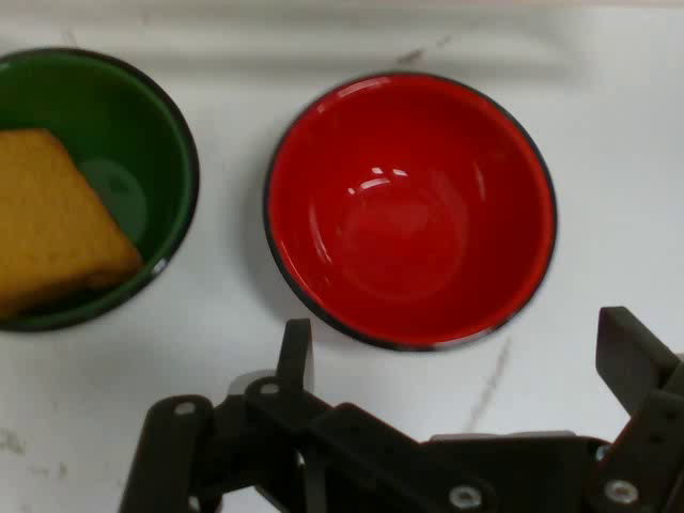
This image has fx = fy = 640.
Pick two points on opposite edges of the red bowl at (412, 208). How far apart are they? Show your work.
Actual span ≈ 15.1 cm
Edges: (264, 211), (556, 211)
Apparent span = 556 − 264 = 292 px
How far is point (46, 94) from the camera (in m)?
0.354
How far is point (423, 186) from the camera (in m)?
0.377
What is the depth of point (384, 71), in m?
0.408
